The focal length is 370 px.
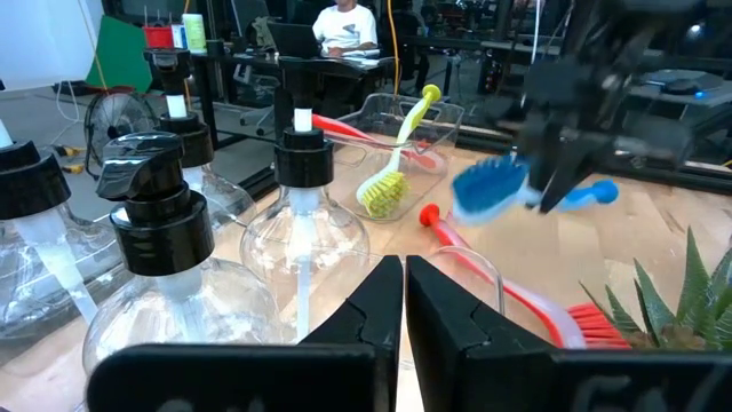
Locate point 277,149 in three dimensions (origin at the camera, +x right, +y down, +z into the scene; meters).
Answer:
(-0.045, -0.029, 0.180)

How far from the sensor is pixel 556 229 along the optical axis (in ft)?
1.59

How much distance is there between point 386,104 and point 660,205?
485mm

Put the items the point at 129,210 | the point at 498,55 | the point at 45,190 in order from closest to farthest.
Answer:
the point at 129,210 < the point at 45,190 < the point at 498,55

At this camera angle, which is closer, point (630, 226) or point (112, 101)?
point (630, 226)

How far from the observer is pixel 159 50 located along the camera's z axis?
18.1 cm

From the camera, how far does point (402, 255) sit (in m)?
0.41

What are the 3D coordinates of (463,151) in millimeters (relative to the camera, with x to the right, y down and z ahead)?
(188, -116, 735)

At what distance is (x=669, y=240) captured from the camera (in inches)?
18.65

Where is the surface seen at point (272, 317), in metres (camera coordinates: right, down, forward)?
(-0.043, 0.048, 0.166)

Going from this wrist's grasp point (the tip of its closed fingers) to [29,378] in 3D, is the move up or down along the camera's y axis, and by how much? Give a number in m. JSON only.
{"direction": "down", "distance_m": 0.097}

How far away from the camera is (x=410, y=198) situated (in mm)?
535

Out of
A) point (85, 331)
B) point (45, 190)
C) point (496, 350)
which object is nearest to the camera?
point (496, 350)

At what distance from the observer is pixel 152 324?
135 millimetres

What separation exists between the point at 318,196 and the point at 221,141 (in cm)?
346.8

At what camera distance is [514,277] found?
0.39 meters

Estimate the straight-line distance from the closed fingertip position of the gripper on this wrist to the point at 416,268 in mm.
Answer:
16

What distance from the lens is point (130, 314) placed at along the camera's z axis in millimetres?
135

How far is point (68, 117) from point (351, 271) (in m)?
3.79

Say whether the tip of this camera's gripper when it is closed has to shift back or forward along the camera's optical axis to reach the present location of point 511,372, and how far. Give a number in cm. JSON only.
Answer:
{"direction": "back", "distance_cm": 6.6}

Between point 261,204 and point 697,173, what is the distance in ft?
2.45

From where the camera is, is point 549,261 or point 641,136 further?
point 549,261

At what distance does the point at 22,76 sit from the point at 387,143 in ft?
11.20

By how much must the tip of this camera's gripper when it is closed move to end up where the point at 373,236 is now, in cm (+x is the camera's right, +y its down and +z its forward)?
(-0.5, 1.2, 33.5)

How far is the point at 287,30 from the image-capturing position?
2.27 m

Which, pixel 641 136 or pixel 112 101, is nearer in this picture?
pixel 641 136

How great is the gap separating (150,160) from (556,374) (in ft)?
0.36
